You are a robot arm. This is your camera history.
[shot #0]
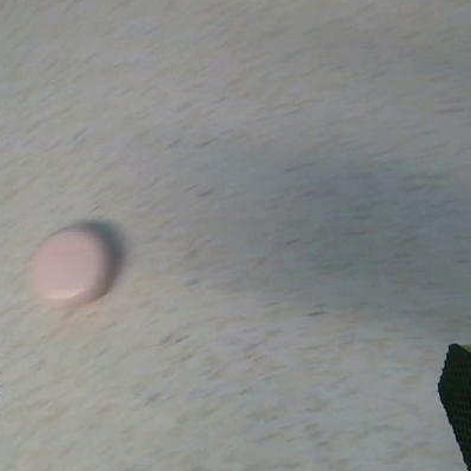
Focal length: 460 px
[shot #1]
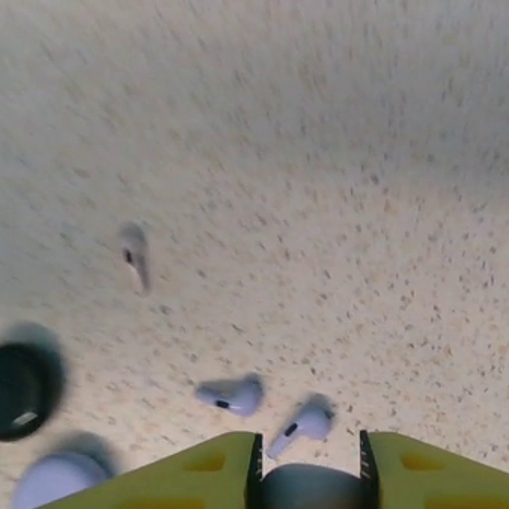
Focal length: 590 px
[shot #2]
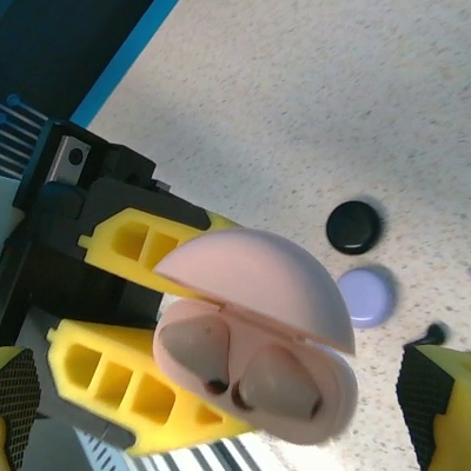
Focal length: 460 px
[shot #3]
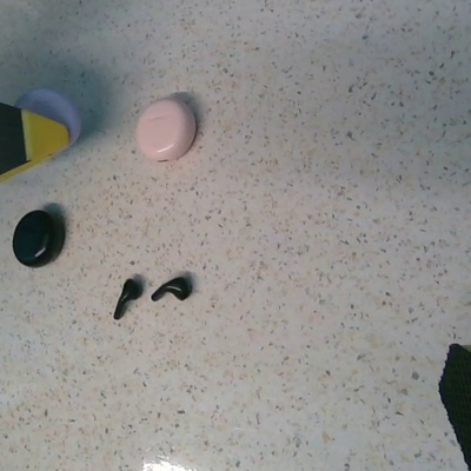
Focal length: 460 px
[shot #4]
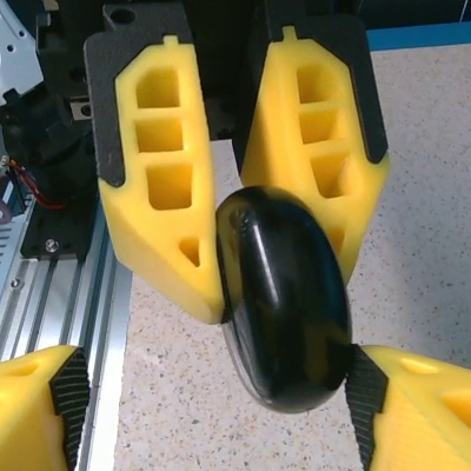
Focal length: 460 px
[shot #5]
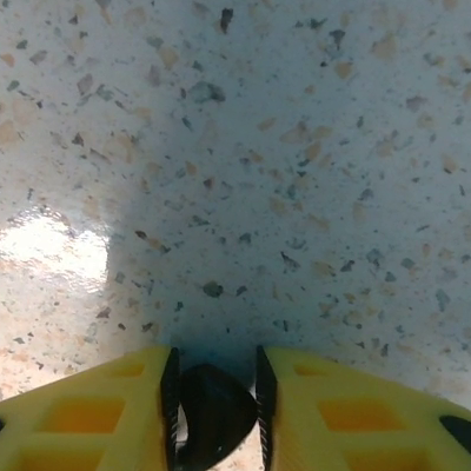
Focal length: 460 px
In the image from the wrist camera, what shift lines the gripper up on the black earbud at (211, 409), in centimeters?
left by 0.1, down by 0.0
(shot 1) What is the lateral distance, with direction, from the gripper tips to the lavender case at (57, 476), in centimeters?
left by 11.7
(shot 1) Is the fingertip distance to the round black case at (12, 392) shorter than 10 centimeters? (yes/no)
no
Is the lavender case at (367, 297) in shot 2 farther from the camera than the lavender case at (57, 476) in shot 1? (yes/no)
yes
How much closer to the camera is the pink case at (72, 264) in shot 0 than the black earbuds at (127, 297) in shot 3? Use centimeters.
5.3
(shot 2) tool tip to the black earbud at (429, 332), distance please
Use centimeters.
31.0
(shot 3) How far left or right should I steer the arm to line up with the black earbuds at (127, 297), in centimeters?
left by 6.2
